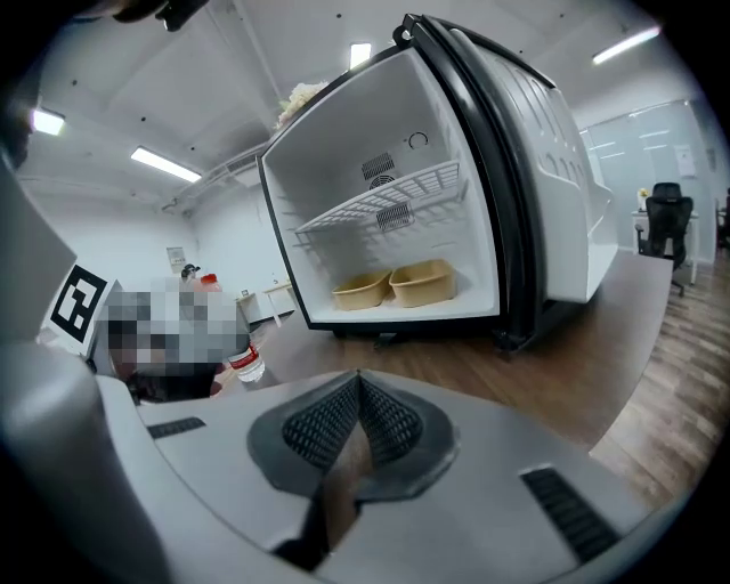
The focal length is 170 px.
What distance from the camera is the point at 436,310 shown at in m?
0.261

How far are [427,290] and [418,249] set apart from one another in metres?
0.198

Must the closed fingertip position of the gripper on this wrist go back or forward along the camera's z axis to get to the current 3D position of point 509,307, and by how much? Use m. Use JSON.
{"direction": "forward", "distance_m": 0.065}

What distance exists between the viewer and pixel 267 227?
3.255 meters

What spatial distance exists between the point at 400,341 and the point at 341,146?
18.44 inches

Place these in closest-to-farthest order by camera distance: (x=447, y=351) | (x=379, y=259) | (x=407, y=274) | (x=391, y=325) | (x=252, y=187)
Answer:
1. (x=447, y=351)
2. (x=391, y=325)
3. (x=407, y=274)
4. (x=379, y=259)
5. (x=252, y=187)

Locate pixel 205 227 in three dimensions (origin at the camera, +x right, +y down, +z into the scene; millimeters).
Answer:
(-3676, -1387, 3096)

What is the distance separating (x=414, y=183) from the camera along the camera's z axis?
261 mm

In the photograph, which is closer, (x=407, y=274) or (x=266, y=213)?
(x=407, y=274)

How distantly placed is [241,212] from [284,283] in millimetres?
2022

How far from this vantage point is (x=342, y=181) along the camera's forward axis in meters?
0.472

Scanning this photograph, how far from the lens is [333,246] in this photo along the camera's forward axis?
0.487m

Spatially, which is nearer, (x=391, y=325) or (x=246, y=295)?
(x=391, y=325)

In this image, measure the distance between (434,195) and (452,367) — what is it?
0.373 m

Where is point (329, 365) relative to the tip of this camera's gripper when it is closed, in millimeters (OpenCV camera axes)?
(-54, 92, 189)

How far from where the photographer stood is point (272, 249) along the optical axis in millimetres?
3335

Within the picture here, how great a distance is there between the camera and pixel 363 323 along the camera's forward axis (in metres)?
0.326

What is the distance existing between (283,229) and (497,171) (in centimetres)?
39.8

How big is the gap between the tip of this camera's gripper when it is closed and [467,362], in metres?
0.187

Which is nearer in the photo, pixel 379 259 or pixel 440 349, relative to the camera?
pixel 440 349

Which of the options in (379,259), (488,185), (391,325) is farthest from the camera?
(379,259)

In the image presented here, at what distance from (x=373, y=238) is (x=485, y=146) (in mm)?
374

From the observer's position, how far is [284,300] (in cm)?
358.7

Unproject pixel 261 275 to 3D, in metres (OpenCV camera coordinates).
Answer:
(-2.174, -0.239, 3.410)

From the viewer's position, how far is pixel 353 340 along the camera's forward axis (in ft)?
1.189

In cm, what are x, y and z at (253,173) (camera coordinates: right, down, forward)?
(-204.6, -212.5, 258.4)

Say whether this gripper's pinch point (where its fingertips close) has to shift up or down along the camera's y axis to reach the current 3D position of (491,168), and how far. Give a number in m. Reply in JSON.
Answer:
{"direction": "up", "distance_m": 0.176}
